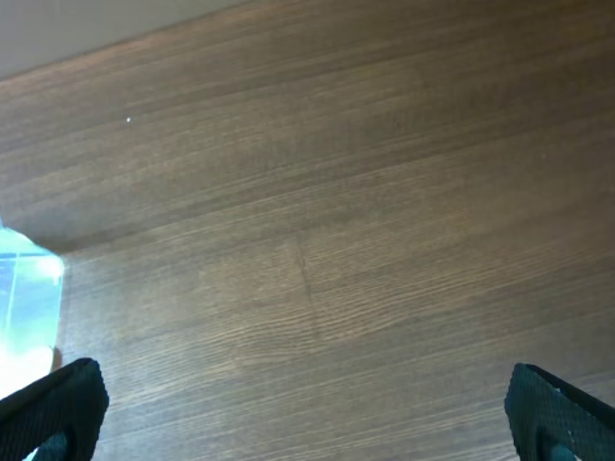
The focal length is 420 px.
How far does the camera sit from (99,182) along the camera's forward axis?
0.414 meters

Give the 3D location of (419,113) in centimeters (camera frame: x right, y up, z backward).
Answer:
(11.2, 11.7, -41.4)

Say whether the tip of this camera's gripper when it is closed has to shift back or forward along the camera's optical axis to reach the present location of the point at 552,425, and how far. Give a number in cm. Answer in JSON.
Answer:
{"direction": "back", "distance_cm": 1.7}

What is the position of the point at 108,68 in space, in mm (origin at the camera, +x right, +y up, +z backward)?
(-222, 181, -458)

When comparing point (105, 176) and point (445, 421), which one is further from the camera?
point (105, 176)

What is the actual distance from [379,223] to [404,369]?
12.7 centimetres

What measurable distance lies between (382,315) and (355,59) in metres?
0.268

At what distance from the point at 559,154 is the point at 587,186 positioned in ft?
0.126

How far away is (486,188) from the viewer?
15.12 inches

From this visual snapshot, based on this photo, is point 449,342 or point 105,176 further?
point 105,176

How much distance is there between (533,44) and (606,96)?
89 millimetres

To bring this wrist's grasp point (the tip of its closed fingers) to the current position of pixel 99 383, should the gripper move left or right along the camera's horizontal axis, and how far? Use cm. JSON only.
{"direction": "left", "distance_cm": 4.7}

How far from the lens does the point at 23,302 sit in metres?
0.377

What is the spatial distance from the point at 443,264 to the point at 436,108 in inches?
6.31

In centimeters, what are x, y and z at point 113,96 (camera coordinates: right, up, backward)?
(-21.0, 14.5, -44.5)

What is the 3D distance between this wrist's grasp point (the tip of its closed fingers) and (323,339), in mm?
264

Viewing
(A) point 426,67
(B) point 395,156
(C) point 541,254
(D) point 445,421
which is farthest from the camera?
(A) point 426,67

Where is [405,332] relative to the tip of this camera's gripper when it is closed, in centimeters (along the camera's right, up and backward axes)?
(8.3, -5.1, -25.4)

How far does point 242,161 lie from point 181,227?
0.285 ft

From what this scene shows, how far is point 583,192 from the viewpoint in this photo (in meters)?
0.376

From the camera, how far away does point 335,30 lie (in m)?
0.454

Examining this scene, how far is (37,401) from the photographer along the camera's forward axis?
0.072 meters

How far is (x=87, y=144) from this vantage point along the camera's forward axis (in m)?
0.429

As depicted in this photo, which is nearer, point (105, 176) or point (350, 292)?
point (350, 292)

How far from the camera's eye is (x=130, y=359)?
357 millimetres

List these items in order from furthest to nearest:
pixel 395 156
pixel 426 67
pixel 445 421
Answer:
pixel 426 67 > pixel 395 156 > pixel 445 421

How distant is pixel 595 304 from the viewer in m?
0.345
